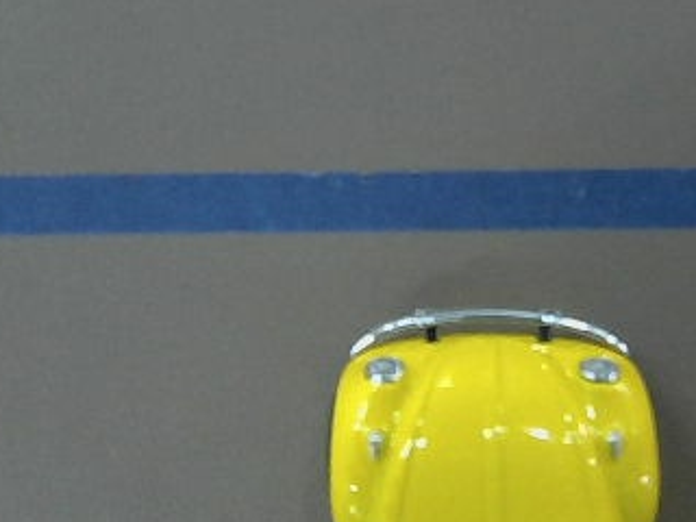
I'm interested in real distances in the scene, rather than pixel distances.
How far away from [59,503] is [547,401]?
0.285 ft

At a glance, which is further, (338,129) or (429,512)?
(338,129)

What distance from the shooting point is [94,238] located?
17.4 cm

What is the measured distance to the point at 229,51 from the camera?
17.2 centimetres

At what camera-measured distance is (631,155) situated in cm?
16.5

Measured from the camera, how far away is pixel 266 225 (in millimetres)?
171

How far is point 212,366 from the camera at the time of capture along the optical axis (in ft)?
0.562

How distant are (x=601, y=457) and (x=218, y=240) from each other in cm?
7.3

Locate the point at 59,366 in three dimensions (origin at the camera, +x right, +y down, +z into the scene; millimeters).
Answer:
(-48, 17, 174)

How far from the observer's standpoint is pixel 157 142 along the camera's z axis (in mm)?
173

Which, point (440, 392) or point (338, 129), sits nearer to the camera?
point (440, 392)

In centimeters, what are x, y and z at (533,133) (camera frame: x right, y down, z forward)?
(3.1, -2.1, 16.7)

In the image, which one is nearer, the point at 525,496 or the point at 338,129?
the point at 525,496

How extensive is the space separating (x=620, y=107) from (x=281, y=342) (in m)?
0.069

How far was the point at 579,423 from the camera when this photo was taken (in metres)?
0.131

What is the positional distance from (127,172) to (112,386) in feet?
0.117

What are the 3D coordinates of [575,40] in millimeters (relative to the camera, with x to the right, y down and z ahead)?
(38, -37, 166)

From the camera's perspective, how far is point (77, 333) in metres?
0.174

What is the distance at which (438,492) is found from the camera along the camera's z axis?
128mm

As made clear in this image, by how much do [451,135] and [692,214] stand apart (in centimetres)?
4.2
